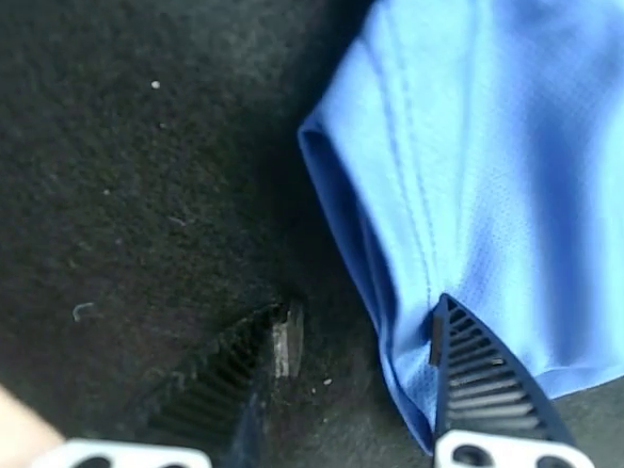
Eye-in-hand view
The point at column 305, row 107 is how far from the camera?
~0.116 m
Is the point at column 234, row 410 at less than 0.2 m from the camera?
yep
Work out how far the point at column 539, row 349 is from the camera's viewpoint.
~0.148 m
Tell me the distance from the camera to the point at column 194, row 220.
~0.120 m
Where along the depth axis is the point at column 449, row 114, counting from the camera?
~0.122 m
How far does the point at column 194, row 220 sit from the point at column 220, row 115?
~0.026 m
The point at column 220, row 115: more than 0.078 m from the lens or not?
yep
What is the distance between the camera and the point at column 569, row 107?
~0.123 m
